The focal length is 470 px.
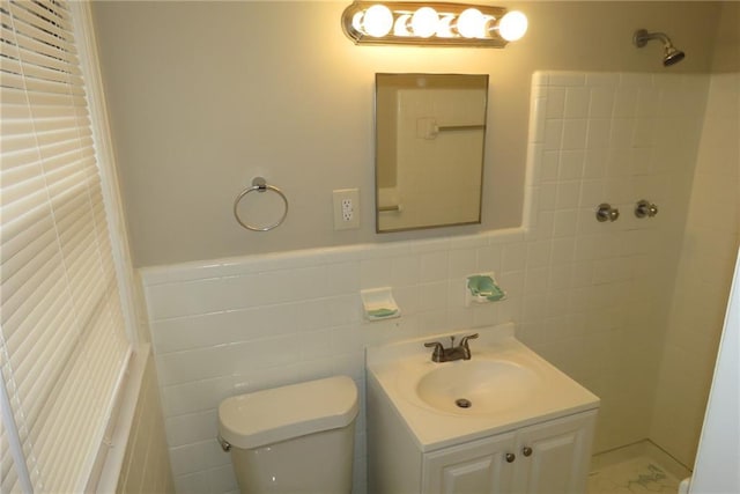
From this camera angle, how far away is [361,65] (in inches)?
53.5

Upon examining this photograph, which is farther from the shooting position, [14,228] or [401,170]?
[401,170]

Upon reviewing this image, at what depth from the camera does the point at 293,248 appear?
1.44 m

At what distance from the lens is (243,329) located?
4.76 feet

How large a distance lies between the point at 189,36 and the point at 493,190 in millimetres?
1050

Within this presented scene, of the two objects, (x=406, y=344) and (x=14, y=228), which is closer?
(x=14, y=228)

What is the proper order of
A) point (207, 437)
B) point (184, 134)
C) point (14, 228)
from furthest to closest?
point (207, 437), point (184, 134), point (14, 228)

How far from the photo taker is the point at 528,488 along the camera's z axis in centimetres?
141

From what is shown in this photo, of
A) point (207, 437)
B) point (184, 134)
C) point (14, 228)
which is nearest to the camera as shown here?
point (14, 228)

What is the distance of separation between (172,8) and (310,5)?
0.35 meters

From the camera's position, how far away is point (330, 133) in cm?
138

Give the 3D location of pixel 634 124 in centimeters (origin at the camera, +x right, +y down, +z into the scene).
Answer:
(99, -46, 174)

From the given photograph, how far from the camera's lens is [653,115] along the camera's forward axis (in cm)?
176

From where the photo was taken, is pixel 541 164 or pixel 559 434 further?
pixel 541 164

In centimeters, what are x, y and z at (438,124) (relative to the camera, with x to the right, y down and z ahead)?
(22, -39, 149)

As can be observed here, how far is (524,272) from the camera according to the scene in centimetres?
174

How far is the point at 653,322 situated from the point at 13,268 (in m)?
2.26

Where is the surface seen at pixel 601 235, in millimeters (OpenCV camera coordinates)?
(905, -45, 1819)

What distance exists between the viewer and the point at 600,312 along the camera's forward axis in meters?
1.92

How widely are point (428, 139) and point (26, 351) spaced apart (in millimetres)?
1184

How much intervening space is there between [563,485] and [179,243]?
4.54 ft

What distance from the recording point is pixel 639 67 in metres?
1.70

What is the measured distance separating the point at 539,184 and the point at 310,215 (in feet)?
2.74
